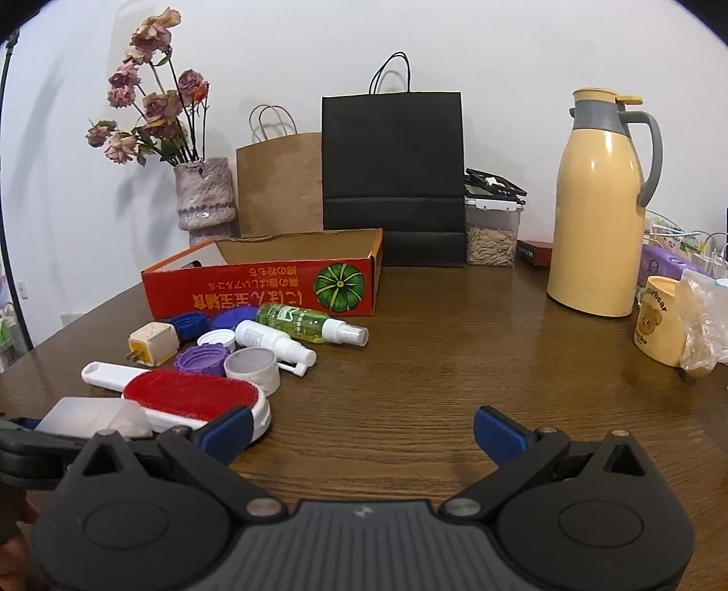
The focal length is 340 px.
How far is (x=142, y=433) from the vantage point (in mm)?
189

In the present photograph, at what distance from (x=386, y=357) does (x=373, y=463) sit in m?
0.131

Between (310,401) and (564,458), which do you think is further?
(310,401)

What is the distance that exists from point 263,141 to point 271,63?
197 mm

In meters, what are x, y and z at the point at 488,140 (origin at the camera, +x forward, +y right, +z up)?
(0.594, 0.258, 0.396)

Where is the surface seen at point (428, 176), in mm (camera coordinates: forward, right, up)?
(542, 109, 268)

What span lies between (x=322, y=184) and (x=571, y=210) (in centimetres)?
45.1

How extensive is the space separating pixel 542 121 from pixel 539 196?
0.572ft

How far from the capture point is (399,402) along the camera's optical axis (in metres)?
0.253

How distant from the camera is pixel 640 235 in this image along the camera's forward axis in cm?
32.7

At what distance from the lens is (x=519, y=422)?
0.221 meters

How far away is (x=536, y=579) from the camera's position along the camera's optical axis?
0.035 m

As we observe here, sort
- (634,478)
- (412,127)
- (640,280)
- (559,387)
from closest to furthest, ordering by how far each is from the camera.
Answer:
(634,478) → (559,387) → (640,280) → (412,127)

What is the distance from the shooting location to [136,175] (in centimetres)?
71.2

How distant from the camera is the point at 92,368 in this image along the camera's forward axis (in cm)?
26.8

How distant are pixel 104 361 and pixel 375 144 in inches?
21.31

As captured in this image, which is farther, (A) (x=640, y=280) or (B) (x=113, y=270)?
(B) (x=113, y=270)

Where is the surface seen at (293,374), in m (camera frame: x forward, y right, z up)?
(0.291, -0.063, -0.040)

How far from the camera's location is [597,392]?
240 millimetres

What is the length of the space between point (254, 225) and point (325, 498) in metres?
0.632

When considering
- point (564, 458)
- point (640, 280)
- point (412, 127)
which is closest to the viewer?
point (564, 458)

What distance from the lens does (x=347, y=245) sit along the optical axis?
590 millimetres

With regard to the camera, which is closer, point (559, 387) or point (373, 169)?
point (559, 387)
